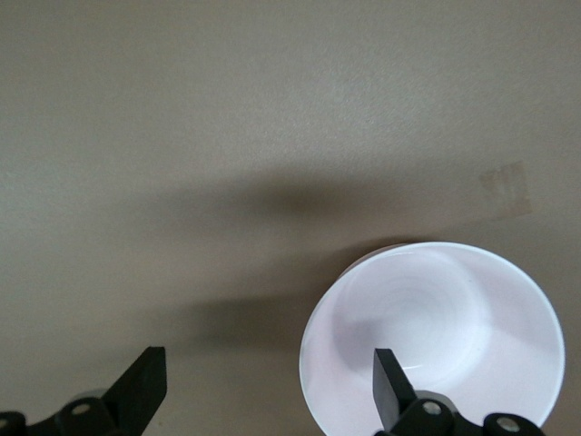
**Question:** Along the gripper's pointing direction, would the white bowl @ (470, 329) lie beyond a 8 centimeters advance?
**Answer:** no

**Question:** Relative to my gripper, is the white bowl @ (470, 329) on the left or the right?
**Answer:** right

